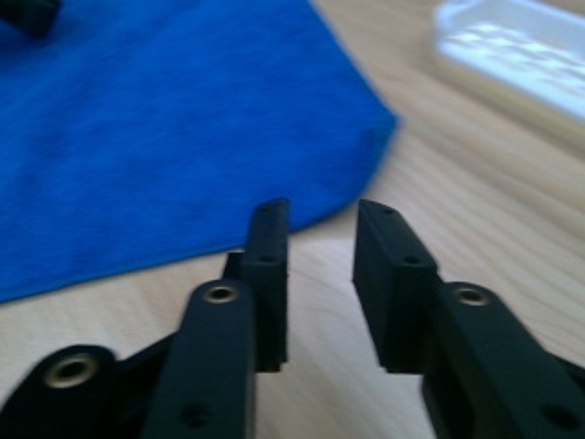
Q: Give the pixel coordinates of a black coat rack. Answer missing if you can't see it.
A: missing
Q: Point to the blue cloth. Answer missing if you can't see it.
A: (86, 138)
